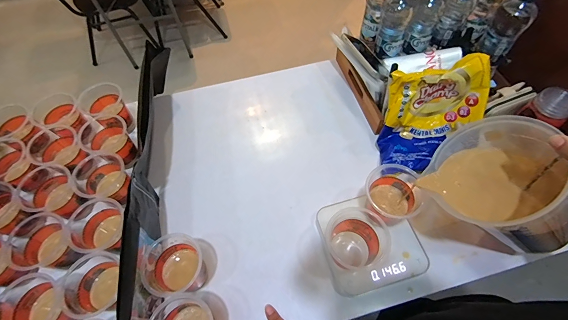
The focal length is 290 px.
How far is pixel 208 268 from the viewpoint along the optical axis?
0.533m

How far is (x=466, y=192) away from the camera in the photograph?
16.21 inches

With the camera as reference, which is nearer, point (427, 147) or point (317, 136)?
point (427, 147)

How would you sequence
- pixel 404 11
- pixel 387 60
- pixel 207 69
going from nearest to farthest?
pixel 404 11
pixel 387 60
pixel 207 69

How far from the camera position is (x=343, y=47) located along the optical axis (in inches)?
26.10

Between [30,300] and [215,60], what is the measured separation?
1.899 metres

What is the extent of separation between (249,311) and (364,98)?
50.4 centimetres

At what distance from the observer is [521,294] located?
1.310m

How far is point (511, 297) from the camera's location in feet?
4.302

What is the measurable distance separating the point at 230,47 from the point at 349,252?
2.063 metres

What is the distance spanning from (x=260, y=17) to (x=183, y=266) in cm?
233.1

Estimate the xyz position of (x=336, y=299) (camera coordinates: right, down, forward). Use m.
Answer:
(0.090, 0.241, 0.507)

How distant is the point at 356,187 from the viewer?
0.600 meters

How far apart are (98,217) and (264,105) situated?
41.8cm

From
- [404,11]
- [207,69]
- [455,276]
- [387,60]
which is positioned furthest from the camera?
[207,69]

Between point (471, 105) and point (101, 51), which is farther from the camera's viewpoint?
point (101, 51)

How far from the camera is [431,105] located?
607 millimetres

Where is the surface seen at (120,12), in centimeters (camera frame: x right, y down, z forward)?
(-101.2, -91.3, 182.0)

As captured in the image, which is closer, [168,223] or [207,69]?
[168,223]

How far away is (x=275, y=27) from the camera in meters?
2.414

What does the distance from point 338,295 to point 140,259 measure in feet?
1.077

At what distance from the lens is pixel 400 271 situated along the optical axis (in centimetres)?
49.3

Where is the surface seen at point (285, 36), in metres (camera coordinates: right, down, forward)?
(0.014, -1.004, 2.402)
